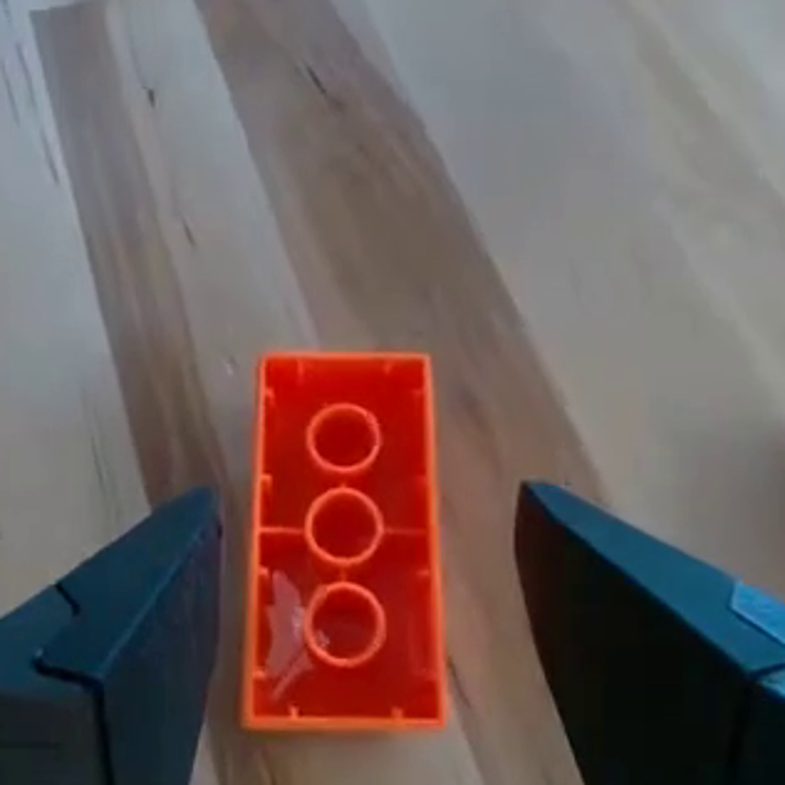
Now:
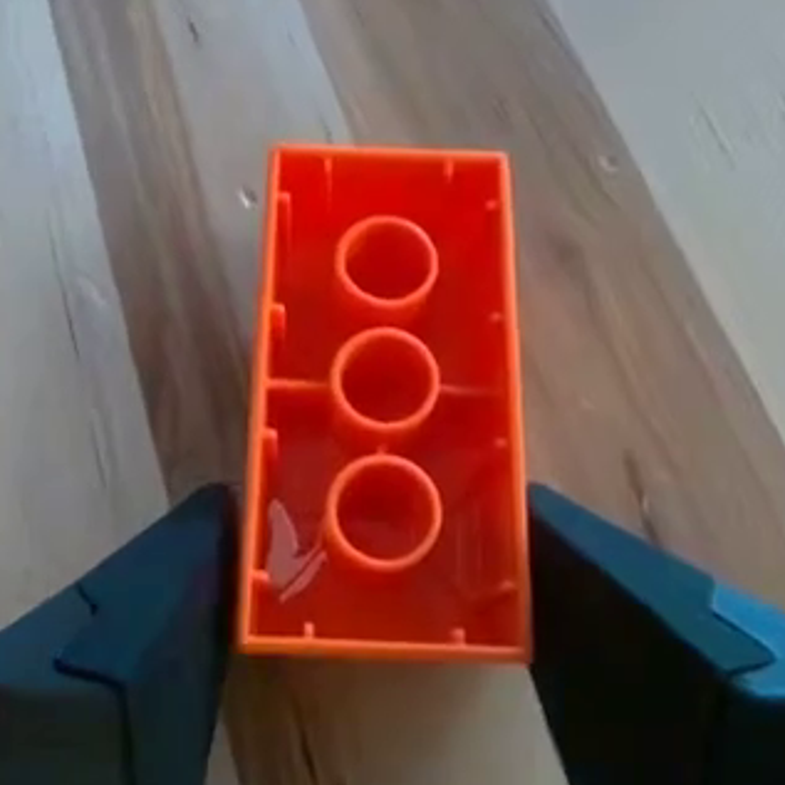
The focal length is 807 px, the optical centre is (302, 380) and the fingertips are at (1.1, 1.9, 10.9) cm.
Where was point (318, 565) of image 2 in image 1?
[299, 664]
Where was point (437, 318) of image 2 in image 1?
[379, 478]
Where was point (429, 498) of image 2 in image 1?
[376, 614]
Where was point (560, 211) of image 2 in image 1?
[468, 371]
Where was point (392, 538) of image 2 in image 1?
[350, 643]
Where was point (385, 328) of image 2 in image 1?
[343, 488]
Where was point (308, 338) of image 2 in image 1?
[288, 496]
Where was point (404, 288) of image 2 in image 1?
[356, 457]
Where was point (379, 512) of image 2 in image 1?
[341, 625]
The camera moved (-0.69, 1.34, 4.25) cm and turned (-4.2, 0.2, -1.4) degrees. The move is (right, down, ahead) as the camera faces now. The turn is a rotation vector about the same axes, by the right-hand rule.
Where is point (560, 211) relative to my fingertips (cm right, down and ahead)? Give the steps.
Same point in image 1: (468, 371)
Lens distortion: small
Without the rotation = (468, 371) rotated by (4.2, -0.2, 1.4) degrees = (467, 316)
Disparity in y = 316 − 211 = 105 px
Pixels from centre = 316 − 380 = -64 px
Depth = (focal length × move down − pixels from centre × move ahead) / disparity = (807 × 1.34 − (-64) × 4.25) / 105 = (1081.38 − (-272)) / 105 = 1353.38 / 105 = 12.9 cm
Right of the camera = (x − centre x) × depth / focal length = (560 − 302) × 12.9 / 807 = 4.1 cm
Down from the camera = (y − centre y) × depth / focal length = (211 − 380) × 12.9 / 807 = -2.7 cm
From the fingertips = (right, down, depth) − fingertips = (4.1, -2.7, 12.9) − (1.1, 1.9, 10.9) = (3.0, -4.6, 2.0) cm
Between the fingers? no
